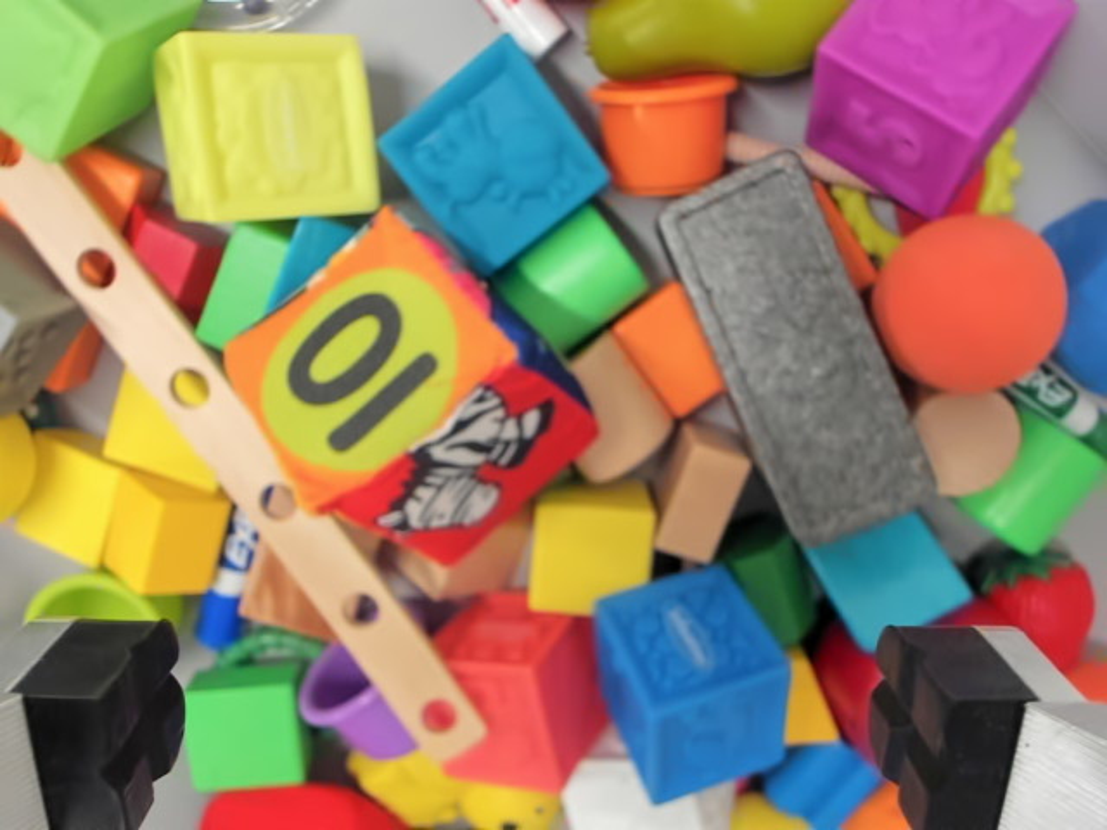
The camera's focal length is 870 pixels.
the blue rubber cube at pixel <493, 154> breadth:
5.4 cm
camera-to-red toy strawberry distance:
34.7 cm
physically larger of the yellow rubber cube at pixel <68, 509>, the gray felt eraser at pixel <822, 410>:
The gray felt eraser
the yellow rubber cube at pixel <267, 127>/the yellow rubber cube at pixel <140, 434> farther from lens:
The yellow rubber cube at pixel <140, 434>
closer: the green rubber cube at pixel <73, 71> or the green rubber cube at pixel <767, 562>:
The green rubber cube at pixel <73, 71>
